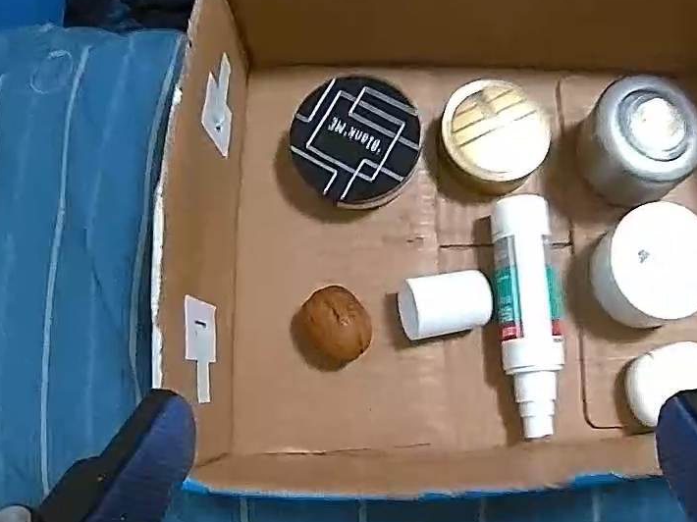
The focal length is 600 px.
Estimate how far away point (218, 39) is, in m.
0.294
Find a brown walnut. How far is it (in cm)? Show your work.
Position in the image: (336, 327)
Edges: (305, 301), (360, 356)
Span in pixels = √((360 − 305)² + (356 − 301)²) = 78 px
Physical span ≈ 4.0 cm
Distance from the camera = focal length × physical span / span in pixels = 600 × 4.0 / 78 = 30.8 cm
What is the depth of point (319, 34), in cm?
34.0
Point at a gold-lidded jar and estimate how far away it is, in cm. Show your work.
Position in the image: (495, 135)
Edges: (451, 95), (532, 173)
Span in pixels = √((532 − 451)² + (173 − 95)²) = 112 px
Physical span ≈ 6.4 cm
Distance from the camera = focal length × physical span / span in pixels = 600 × 6.4 / 112 = 34.3 cm
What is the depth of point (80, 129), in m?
0.342
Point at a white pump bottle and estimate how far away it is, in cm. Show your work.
Position in the image: (527, 312)
Edges: (496, 320), (556, 314)
Span in pixels = √((556 − 496)² + (320 − 314)²) = 60 px
Physical span ≈ 3.2 cm
Distance from the camera = focal length × physical span / span in pixels = 600 × 3.2 / 60 = 32.0 cm
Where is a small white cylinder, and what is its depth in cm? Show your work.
Position in the image: (446, 304)
Edges: (399, 313), (492, 296)
Span in pixels = √((492 − 399)² + (313 − 296)²) = 95 px
Physical span ≈ 4.9 cm
Distance from the camera = focal length × physical span / span in pixels = 600 × 4.9 / 95 = 30.9 cm
